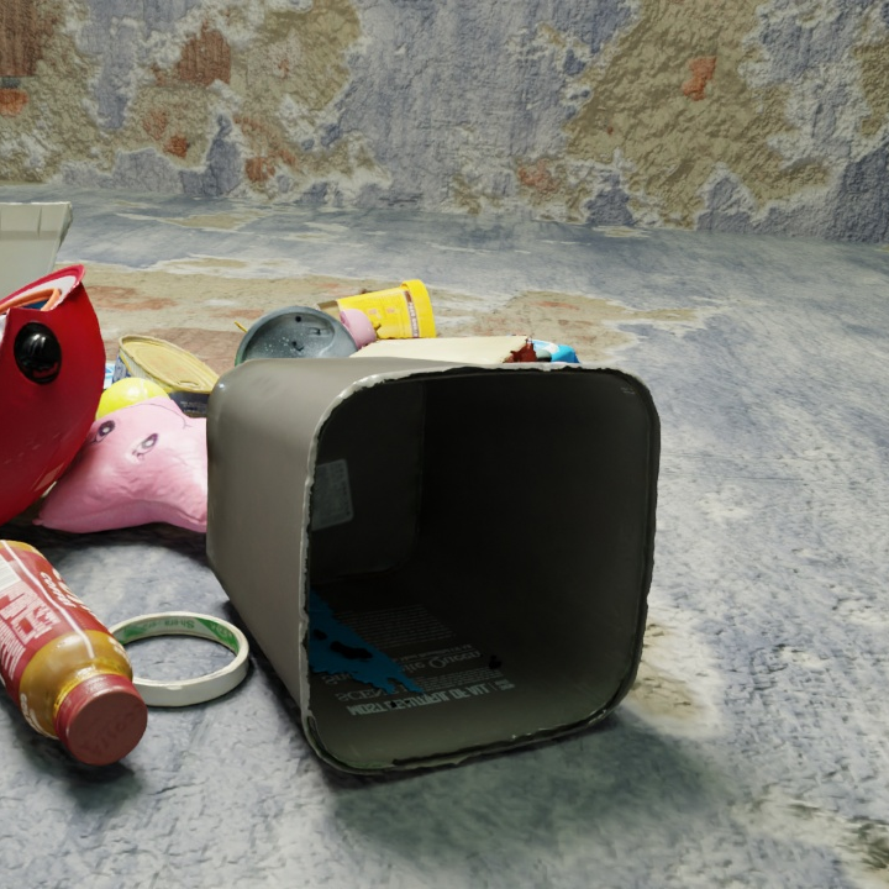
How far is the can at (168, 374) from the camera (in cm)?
105.7
